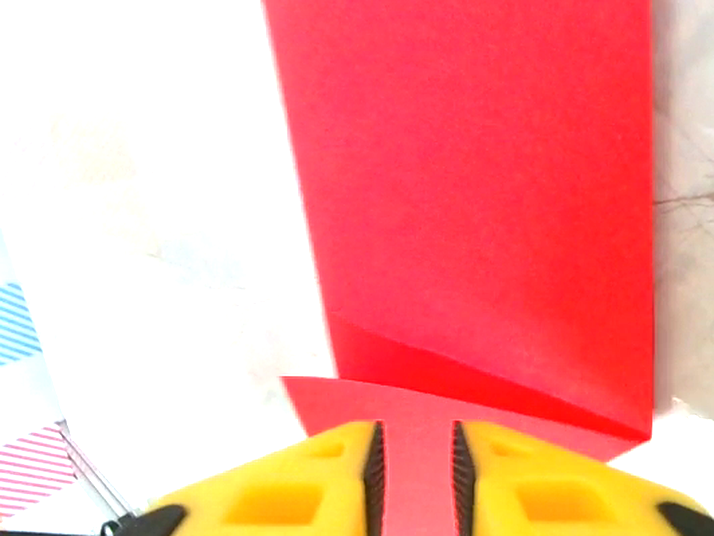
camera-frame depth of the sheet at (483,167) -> 10.7 centimetres, roughly.
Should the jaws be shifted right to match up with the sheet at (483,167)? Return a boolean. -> true
